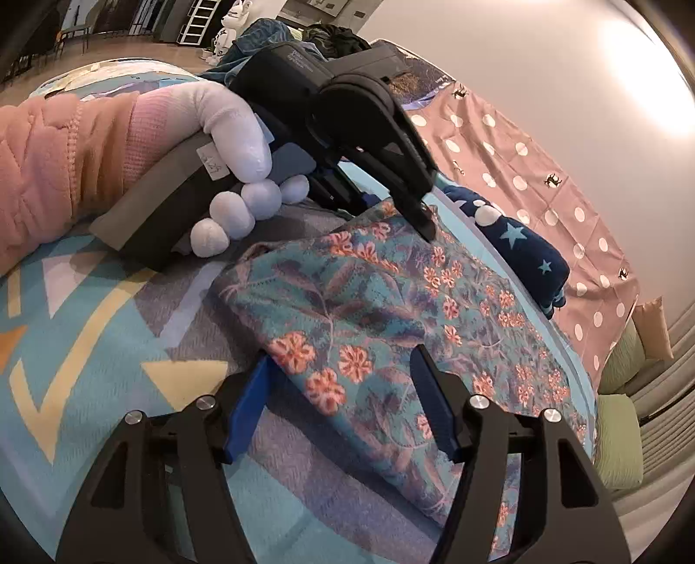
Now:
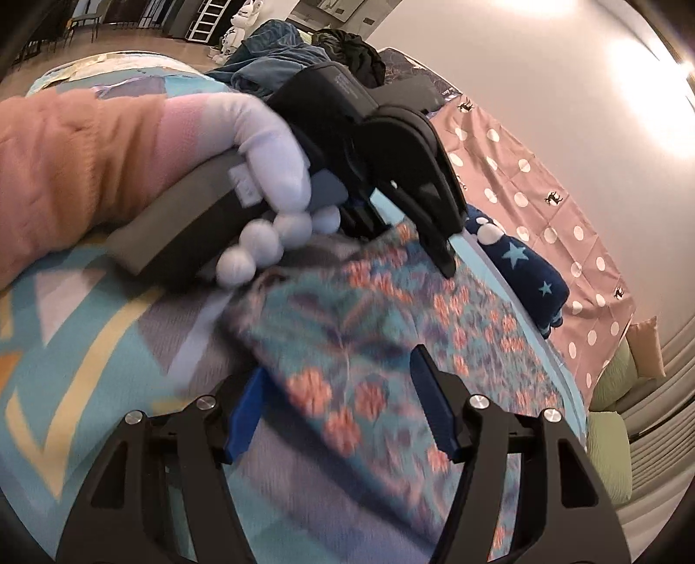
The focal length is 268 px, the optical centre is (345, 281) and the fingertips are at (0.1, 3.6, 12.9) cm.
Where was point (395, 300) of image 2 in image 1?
[378, 267]
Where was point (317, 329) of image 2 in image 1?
[301, 294]
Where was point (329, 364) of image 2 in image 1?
[312, 327]
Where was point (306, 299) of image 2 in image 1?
[288, 267]
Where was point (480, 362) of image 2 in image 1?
[474, 334]
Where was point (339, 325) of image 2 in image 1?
[321, 290]
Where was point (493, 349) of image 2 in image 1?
[489, 322]
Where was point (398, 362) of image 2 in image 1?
[384, 326]
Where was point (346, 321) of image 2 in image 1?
[329, 287]
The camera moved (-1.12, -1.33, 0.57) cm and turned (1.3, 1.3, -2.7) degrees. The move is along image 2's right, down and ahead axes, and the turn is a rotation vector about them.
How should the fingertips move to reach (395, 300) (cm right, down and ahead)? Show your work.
Match in image 1: (378, 267)
Lens distortion: small
Corrected for the turn = (378, 267) rotated by (-1.3, -1.3, 2.7) degrees = (372, 275)
Parallax in y = 275 - 300 = -25 px
Pixels from centre = 275 - 281 = -6 px
Depth = (focal length * move down - pixels from centre * move ahead) / parallax = (268 * (-1.33) - (-6) * 0.57) / (-25) = (-356.44 - (-3.42)) / (-25) = -353.02 / (-25) = 14.1 cm
Right of the camera = (x - centre x) * depth / focal length = (395 - 345) * 14.1 / 268 = 2.6 cm
Down from the camera = (y - centre y) * depth / focal length = (300 - 281) * 14.1 / 268 = 1.0 cm
From the fingertips = (right, down, depth) - fingertips = (2.6, 1.0, 14.1) - (0.1, 3.6, 12.9) = (2.5, -2.6, 1.2) cm
Would the fingertips close on that exact spot? no
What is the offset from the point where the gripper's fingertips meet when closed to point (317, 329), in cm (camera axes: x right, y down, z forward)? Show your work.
Match in image 1: (301, 294)
Lens distortion: small
Corrected for the turn = (301, 294) rotated by (-1.3, -1.3, 2.7) degrees = (294, 298)
Parallax in y = 298 - 329 = -31 px
Pixels from centre = 298 - 281 = 17 px
Depth = (focal length * move down - pixels from centre * move ahead) / parallax = (268 * (-1.33) - 17 * 0.57) / (-31) = (-356.44 - 9.69) / (-31) = -366.13 / (-31) = 11.8 cm
Right of the camera = (x - centre x) * depth / focal length = (317 - 345) * 11.8 / 268 = -1.2 cm
Down from the camera = (y - centre y) * depth / focal length = (329 - 281) * 11.8 / 268 = 2.1 cm
From the fingertips = (right, down, depth) - fingertips = (-1.2, 2.1, 11.8) - (0.1, 3.6, 12.9) = (-1.3, -1.5, -1.1) cm
Would the fingertips close on that exact spot? maybe
